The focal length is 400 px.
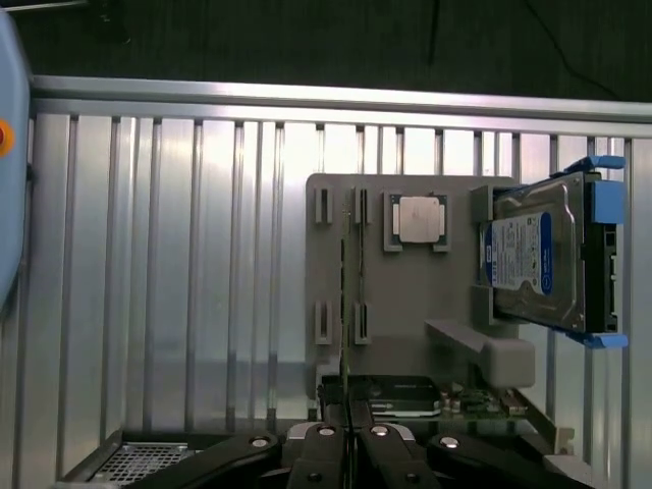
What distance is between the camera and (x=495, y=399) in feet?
1.112

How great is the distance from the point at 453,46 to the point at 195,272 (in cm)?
123.1

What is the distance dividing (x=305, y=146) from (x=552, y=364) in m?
0.332

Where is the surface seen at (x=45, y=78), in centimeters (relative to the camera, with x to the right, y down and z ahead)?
(-27.1, -16.5, 38.4)

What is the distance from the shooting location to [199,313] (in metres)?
0.386

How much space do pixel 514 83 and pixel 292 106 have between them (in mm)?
1153

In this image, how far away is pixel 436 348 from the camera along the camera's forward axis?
387mm

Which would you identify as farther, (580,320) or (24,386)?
(24,386)

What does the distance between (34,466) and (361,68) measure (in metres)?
1.221

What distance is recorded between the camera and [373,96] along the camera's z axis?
39.9 cm

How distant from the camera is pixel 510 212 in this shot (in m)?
0.327

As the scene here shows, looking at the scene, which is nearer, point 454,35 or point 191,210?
point 191,210

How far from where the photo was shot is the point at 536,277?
291 millimetres

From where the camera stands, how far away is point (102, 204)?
0.384 m

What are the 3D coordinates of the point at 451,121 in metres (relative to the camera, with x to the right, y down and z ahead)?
(0.127, -0.128, 0.402)

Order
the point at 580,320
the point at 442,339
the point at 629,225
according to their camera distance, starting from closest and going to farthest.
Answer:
the point at 580,320, the point at 442,339, the point at 629,225

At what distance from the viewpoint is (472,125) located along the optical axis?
403mm
